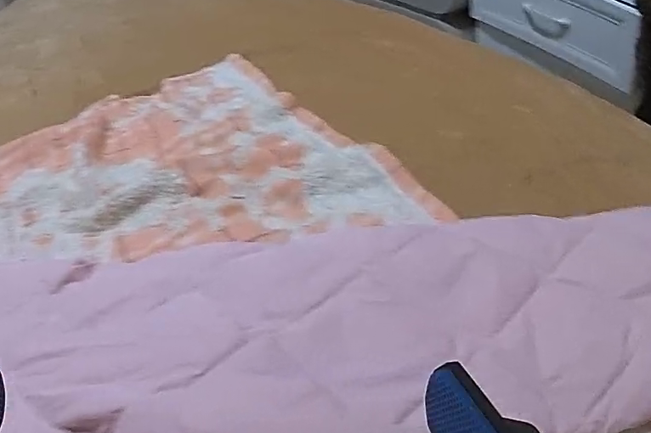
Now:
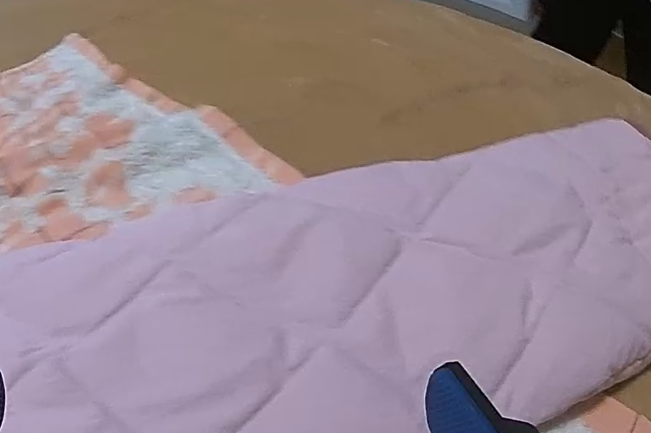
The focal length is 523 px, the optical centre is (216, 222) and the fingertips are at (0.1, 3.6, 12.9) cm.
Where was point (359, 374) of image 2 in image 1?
[508, 373]
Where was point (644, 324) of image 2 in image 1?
out of view
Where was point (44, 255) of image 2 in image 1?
[239, 252]
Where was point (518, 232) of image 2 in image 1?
[625, 282]
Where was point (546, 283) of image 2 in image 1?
[642, 323]
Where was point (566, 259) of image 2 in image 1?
out of view
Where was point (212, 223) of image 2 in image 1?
[393, 244]
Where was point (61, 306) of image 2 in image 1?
[268, 295]
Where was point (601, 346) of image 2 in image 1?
out of view
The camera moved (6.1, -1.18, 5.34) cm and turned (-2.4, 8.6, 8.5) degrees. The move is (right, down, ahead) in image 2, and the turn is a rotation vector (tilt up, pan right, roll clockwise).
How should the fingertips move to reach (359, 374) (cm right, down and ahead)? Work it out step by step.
Match in image 1: (508, 373)
Lens distortion: too large to triangulate
Estimated depth ≈ 17.8 cm
Right of the camera ≈ 5.2 cm
Down from the camera ≈ 5.5 cm
From the fingertips = (right, down, depth) - fingertips = (5.2, 5.5, 17.8) - (0.1, 3.6, 12.9) = (5.1, 1.9, 4.9) cm
Between the fingers? no
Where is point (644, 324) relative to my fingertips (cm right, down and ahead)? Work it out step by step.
Match in image 1: out of view, so can't triangulate
Estimated depth ≈ 16.4 cm
Right of the camera ≈ 18.3 cm
Down from the camera ≈ 4.4 cm
From the fingertips = (right, down, depth) - fingertips = (18.3, 4.4, 16.4) - (0.1, 3.6, 12.9) = (18.2, 0.8, 3.5) cm
Between the fingers? no
